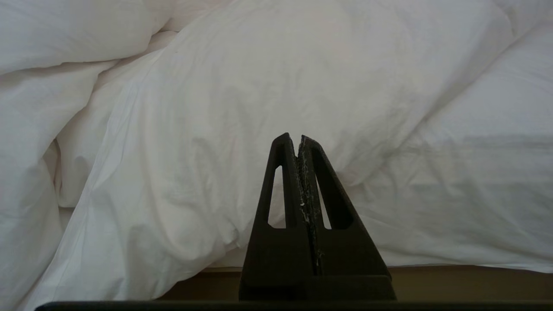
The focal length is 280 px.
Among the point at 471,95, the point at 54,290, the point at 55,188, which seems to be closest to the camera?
the point at 54,290

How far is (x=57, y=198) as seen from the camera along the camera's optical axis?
0.311 meters

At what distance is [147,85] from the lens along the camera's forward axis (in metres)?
0.330

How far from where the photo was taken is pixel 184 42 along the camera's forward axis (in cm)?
35.9

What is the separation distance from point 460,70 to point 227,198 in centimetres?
31.2

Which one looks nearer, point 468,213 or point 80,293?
point 80,293

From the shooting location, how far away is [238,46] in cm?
33.2

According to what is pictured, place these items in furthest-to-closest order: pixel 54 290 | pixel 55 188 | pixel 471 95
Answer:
pixel 471 95
pixel 55 188
pixel 54 290

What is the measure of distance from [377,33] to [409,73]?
0.068m

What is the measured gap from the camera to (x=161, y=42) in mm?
479

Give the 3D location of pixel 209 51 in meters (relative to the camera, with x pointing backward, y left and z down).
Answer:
(-0.332, 0.083, -0.127)

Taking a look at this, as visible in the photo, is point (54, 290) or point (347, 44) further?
point (347, 44)

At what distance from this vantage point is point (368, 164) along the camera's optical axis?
316 millimetres

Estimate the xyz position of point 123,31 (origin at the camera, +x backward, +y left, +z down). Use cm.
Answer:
(-38.9, 21.9, -17.7)

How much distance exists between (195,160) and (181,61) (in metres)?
0.133

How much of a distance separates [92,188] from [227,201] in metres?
0.143

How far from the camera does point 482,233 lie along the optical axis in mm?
363

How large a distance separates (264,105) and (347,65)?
0.348 feet

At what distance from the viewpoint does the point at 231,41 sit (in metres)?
0.339

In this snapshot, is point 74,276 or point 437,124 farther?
point 437,124

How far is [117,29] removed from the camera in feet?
1.244

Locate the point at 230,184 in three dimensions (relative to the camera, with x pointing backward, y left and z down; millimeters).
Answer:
(-281, 48, 27)

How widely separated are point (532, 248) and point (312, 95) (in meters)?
0.352
